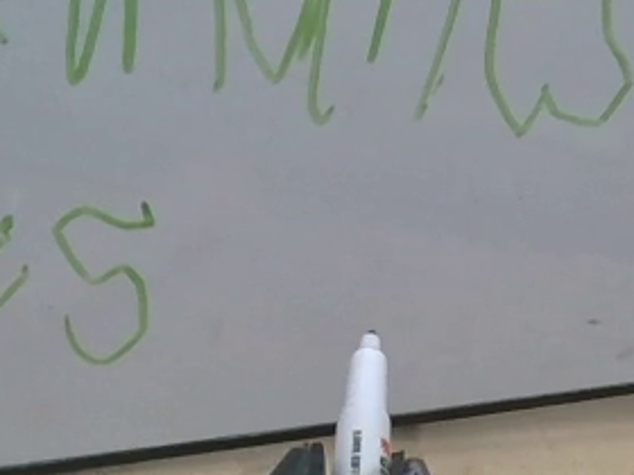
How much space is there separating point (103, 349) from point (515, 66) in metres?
0.138

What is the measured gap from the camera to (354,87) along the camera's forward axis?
0.748 feet

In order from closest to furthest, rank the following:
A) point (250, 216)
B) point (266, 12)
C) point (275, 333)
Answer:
point (266, 12), point (250, 216), point (275, 333)

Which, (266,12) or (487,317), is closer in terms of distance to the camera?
(266,12)

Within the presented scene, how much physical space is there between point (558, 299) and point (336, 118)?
0.099 metres

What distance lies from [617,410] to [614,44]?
17.2cm

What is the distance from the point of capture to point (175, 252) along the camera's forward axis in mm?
244

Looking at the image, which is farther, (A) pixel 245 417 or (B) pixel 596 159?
(A) pixel 245 417

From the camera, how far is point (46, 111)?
21.8 centimetres

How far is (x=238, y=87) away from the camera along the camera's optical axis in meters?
0.223

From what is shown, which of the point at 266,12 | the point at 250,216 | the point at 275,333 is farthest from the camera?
the point at 275,333

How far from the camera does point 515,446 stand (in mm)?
328

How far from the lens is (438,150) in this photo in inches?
9.52

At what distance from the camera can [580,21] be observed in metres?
0.230

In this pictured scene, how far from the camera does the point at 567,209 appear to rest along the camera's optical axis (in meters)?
0.260

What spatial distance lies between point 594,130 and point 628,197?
0.092 ft

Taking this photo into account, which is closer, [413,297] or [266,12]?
[266,12]

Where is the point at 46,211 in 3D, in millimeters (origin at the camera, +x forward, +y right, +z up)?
(231, -67, 6)

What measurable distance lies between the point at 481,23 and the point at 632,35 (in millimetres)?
44

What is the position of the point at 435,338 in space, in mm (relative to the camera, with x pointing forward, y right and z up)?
(277, 38, -32)

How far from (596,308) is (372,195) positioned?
0.092 m

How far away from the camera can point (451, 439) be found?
1.066 ft

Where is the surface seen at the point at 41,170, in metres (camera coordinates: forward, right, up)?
(0.225, -0.066, 0.016)
